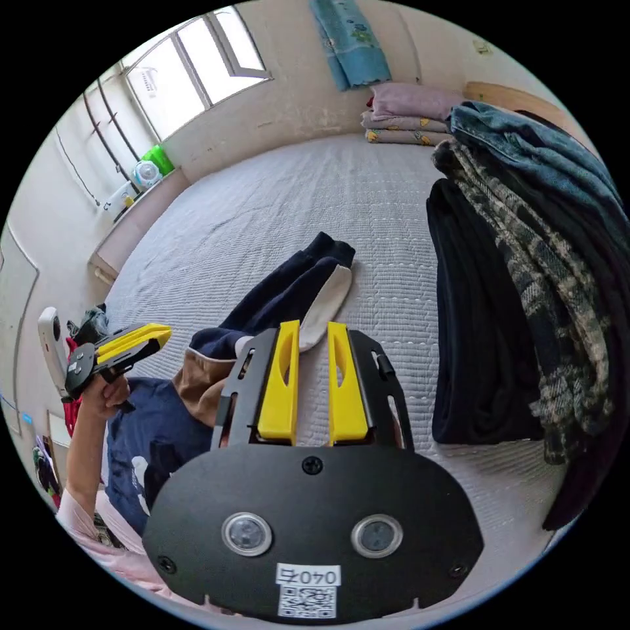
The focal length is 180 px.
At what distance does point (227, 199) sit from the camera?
2.132ft

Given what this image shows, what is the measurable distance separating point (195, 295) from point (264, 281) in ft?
0.773

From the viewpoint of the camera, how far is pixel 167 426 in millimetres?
250

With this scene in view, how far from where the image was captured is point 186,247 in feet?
1.785

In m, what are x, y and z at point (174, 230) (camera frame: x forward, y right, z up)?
(0.694, -0.705, 0.465)

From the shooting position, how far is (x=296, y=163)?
667 millimetres

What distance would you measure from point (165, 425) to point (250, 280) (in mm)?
348

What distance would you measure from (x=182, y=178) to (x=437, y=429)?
223.7cm

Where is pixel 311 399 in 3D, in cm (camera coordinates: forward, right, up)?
(23.1, -0.4, -10.2)

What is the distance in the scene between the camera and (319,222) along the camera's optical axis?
39.3cm

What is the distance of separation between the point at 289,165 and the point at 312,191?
412mm

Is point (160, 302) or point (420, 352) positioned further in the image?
point (160, 302)

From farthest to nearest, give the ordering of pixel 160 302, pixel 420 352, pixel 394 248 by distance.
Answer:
pixel 160 302 → pixel 394 248 → pixel 420 352

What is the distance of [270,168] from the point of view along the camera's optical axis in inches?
28.49

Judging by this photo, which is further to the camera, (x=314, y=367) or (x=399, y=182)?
(x=399, y=182)

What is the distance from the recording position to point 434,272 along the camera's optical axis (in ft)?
0.866

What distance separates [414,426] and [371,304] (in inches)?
7.12

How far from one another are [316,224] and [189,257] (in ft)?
1.381

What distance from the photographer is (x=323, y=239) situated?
0.300 m

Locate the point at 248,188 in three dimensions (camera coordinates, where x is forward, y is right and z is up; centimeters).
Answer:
(64.6, -28.7, 58.7)

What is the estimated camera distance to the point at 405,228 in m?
0.324

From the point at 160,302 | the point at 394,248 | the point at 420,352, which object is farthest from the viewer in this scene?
the point at 160,302
